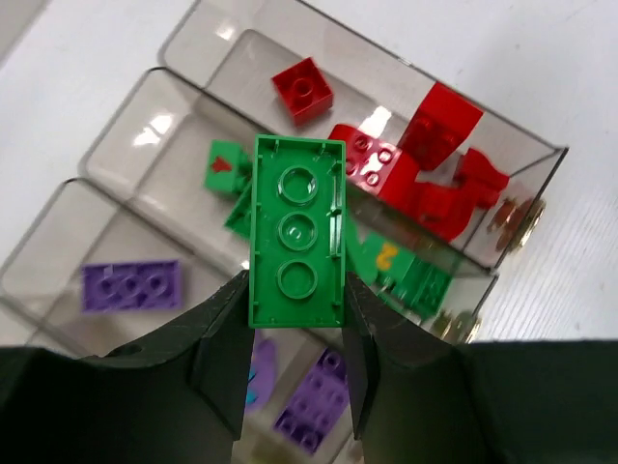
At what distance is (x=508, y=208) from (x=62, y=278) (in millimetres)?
298

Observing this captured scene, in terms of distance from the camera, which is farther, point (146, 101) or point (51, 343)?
point (51, 343)

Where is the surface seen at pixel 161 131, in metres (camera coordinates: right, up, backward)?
(-0.108, 0.075, -0.269)

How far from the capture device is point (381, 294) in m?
0.237

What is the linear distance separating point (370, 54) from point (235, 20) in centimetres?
10.6

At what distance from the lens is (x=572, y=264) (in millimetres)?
259

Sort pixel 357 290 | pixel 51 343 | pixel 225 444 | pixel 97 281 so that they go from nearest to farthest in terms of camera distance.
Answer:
pixel 225 444 → pixel 357 290 → pixel 97 281 → pixel 51 343

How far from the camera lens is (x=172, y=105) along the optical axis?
263 mm

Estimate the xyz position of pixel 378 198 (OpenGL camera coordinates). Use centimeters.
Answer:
(3.6, 2.1, -20.7)

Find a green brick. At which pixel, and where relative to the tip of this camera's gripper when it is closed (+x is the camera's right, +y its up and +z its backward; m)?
(296, 232), offset (0.001, 0.018, 0.022)

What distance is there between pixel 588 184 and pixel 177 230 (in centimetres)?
29.3

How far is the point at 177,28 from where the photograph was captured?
0.284 meters

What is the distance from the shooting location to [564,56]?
27.4cm

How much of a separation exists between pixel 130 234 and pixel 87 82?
0.400 ft

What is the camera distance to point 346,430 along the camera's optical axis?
251 mm

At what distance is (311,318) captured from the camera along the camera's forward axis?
12.3cm

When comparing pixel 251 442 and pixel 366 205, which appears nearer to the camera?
pixel 366 205

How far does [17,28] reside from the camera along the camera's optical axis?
0.929 feet
